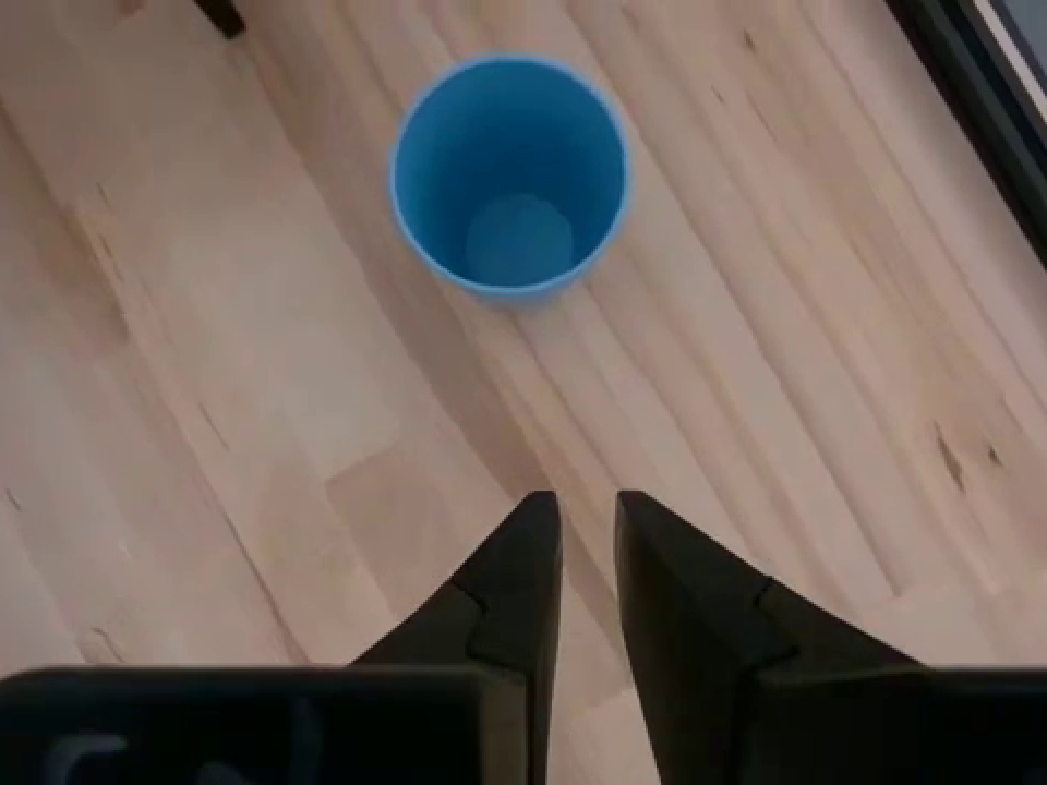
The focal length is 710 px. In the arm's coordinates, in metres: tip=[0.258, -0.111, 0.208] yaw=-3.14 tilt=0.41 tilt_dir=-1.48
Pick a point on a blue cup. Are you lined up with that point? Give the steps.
Blue cup: pixel (513, 164)
Spot straight below the gripper: (568, 461)
Gap right in the picture ≈ -0.025 m
Gap up in the picture ≈ 0.127 m
Picture right, in the arm's axes = (cos(yaw), sin(yaw)) = (cos(-3.14), sin(-3.14)) = (-1.000, -0.002)
Picture up, in the arm's axes = (-sin(yaw), cos(yaw)) = (0.002, -1.000)
Move = gap right · picture right + gap up · picture up = -0.025 · (-1.000, -0.002) + 0.127 · (0.002, -1.000) = (0.025, -0.127) m
Goal = tip + move = (0.258, -0.111) + (0.025, -0.127) = (0.283, -0.238) m
Distance to move = √(0.025² + (-0.127)²) = 0.129 m
Lined up (within 0.02 m)? 0.129 ≥ 0.02, so no
